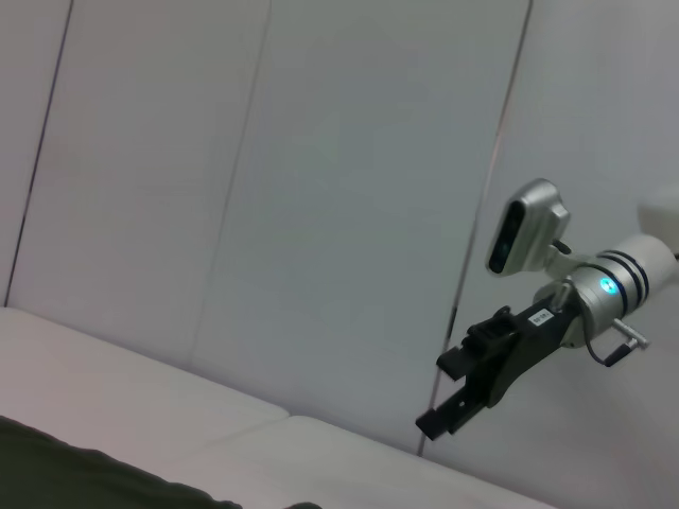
| distance from camera to pixel (293, 159) (cm) | 90.2 |
| pixel (276, 135) farther than pixel (316, 489) by (cm) | 27.8 |
| distance from camera to pixel (41, 70) (cm) | 103.7 |
| nearer to lens (pixel (98, 183) / pixel (500, 165)) | pixel (500, 165) |
| depth at pixel (549, 148) (cm) | 76.5 |
| Distance (pixel (500, 165), pixel (276, 135)) (cm) | 31.6 |
| estimated 3D distance, pixel (98, 183) to pixel (316, 489) (cm) | 63.7 |
| pixel (549, 148) ↔ pixel (41, 70) distance (cm) | 78.4 |
